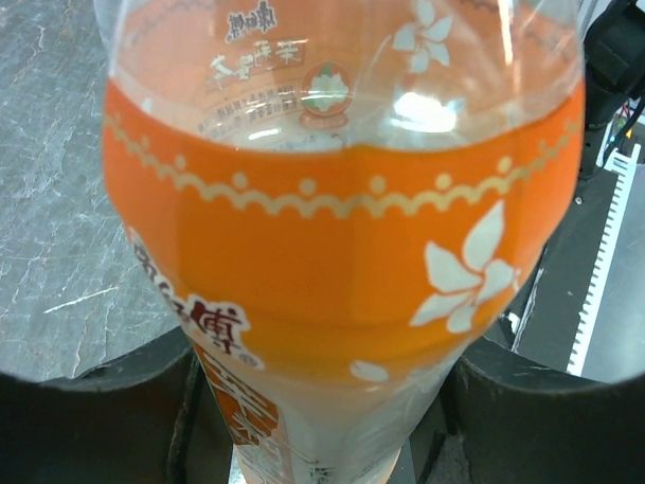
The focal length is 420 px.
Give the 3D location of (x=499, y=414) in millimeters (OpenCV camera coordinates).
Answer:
(27, 27, 64)

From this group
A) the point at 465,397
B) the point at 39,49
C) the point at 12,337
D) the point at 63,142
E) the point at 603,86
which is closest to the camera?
the point at 465,397

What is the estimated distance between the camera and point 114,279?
403mm

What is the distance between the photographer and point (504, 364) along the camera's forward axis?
0.263ft

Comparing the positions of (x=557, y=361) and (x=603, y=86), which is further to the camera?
(x=603, y=86)

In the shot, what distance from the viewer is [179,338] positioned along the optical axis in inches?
3.60

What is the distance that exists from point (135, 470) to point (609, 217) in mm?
525

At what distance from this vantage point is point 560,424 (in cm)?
4.9

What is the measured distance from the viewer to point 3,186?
435 millimetres

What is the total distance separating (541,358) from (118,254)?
0.423 metres

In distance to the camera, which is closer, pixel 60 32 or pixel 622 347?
pixel 622 347

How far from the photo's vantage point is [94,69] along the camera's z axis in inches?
19.76

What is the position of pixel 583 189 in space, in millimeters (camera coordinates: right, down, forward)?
(296, -60, 463)

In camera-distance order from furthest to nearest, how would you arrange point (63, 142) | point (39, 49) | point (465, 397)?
point (39, 49) > point (63, 142) > point (465, 397)

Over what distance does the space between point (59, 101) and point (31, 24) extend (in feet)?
0.445

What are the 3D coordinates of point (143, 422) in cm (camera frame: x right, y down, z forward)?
(-2.8, 2.8, 6.4)

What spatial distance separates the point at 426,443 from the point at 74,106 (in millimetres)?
534

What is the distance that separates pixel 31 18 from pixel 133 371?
64.7 centimetres

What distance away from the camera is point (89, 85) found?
0.492 meters

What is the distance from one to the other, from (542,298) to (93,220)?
46.2 cm

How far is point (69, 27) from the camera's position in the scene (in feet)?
1.729

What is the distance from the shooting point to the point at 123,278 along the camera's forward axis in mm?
404
